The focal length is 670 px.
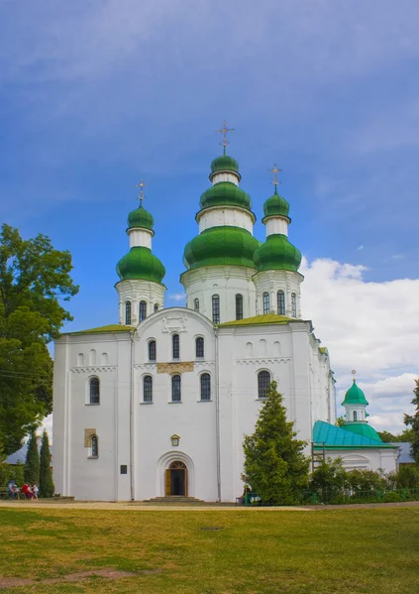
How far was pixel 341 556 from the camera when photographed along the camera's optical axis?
13.4 metres

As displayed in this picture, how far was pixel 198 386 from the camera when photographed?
33.9m

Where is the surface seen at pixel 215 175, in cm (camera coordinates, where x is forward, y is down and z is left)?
(4359, -791, -39)

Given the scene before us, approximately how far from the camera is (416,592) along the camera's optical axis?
1024 cm

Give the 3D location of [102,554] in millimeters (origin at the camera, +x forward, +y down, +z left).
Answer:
(14074, 5398, 2242)

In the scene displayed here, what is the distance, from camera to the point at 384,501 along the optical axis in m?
26.4

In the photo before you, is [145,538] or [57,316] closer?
[145,538]

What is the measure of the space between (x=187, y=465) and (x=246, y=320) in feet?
25.9

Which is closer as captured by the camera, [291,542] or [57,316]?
[291,542]

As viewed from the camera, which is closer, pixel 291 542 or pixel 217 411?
pixel 291 542

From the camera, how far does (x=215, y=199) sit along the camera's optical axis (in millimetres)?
42120

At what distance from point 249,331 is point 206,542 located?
61.2 ft

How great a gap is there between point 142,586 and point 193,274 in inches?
1195

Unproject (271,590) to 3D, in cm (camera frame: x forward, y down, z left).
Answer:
(1057, 462, -98)

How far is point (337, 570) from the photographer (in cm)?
1202

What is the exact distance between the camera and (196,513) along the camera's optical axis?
74.1 feet

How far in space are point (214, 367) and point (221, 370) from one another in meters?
0.50

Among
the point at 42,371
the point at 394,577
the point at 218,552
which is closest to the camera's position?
the point at 394,577

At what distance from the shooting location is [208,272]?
39936 millimetres

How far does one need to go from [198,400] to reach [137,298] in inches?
398

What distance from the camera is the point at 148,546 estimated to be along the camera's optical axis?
49.4ft

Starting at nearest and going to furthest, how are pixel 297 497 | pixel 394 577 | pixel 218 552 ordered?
1. pixel 394 577
2. pixel 218 552
3. pixel 297 497

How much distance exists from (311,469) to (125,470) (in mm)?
9253
